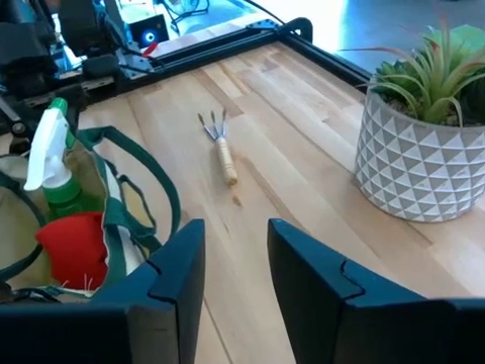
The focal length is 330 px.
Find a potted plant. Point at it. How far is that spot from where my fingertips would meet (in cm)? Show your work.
Where the fingertips would meet: pixel (243, 234), depth ≈ 10.9 cm
Potted plant: pixel (450, 107), depth ≈ 26.5 cm
Ahead = object depth − fingertip depth = 26.5 − 10.9 = 15.6 cm
Right of the fingertips ≈ 18.4 cm
Down from the fingertips ≈ -7.6 cm
Straight-line distance = √(ahead² + right² + down²) = √(15.6² + 18.4² + (-7.6)²) = 25.3 cm
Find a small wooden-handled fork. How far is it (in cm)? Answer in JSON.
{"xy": [216, 131], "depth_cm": 50.9}
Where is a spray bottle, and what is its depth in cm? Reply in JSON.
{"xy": [62, 180], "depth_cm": 26.3}
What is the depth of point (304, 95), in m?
0.546
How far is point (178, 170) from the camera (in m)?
0.465
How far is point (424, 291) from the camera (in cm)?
29.6
